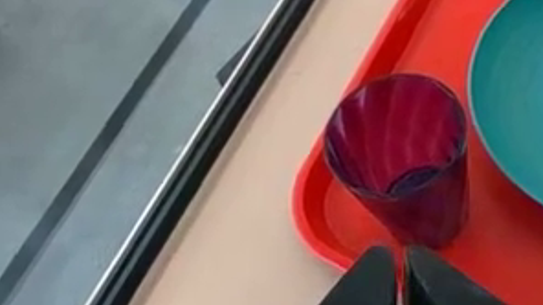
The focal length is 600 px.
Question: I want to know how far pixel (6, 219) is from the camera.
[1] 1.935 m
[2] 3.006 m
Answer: 1

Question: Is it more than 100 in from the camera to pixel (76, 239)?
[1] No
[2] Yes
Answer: 1

